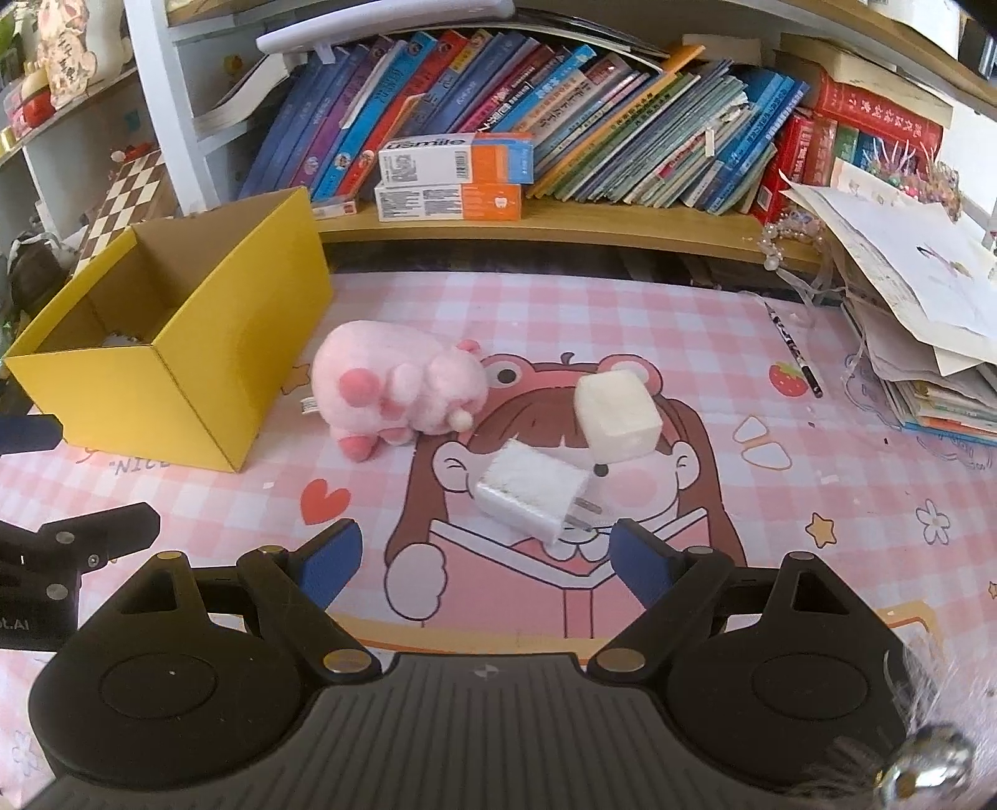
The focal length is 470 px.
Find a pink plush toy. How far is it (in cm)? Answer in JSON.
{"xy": [399, 389], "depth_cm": 25.5}
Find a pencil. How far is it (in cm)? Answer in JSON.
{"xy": [794, 348], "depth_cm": 34.0}
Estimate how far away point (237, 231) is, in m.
0.372
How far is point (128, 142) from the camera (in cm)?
58.1
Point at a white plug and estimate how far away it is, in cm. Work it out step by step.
Position in the image: (535, 493)
Edges: (488, 467), (576, 512)
Size in pixels = √((576 − 488)² + (512 − 467)²) = 99 px
Actual size ≈ 5.4 cm
Distance = focal length × actual size ÷ size in pixels = 470 × 5.4 ÷ 99 = 25.6 cm
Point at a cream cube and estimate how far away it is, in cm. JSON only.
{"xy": [617, 415], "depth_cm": 27.3}
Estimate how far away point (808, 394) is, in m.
0.313
